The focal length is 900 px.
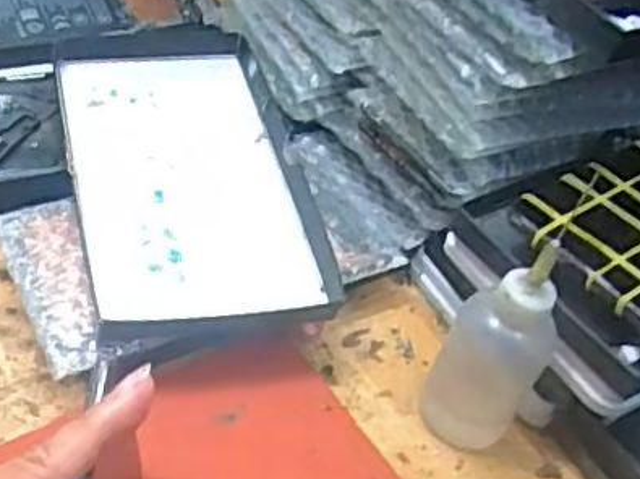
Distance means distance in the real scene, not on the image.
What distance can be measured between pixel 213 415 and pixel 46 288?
0.086 meters

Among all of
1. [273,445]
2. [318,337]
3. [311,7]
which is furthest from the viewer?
[311,7]

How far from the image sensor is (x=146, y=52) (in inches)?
18.93

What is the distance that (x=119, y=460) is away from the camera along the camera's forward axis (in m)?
0.342

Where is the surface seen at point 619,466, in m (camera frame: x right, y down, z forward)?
(0.114, 0.088, 0.377)

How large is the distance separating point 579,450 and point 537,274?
10.0 centimetres

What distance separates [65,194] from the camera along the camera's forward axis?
1.324ft

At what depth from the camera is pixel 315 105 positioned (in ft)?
1.515

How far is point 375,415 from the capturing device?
39.3 centimetres

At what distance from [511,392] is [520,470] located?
3.4 centimetres

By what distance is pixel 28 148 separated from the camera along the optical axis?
16.81 inches

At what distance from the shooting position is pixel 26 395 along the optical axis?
36.0 centimetres

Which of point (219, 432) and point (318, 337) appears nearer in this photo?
point (219, 432)

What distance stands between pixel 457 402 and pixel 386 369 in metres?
0.037

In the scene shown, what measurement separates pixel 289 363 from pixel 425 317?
77 millimetres

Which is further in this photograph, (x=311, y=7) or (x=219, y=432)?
(x=311, y=7)

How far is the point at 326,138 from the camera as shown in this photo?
18.45 inches

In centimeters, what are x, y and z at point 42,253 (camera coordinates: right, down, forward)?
(-12.0, 0.6, 37.9)

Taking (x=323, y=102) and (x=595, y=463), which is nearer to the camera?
(x=595, y=463)

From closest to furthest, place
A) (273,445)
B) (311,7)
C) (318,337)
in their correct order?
1. (273,445)
2. (318,337)
3. (311,7)

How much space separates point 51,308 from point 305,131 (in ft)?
0.566

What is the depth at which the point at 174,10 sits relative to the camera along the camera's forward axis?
52.0cm

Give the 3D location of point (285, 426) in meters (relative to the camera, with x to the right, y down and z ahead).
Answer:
(-0.015, 0.075, 0.371)
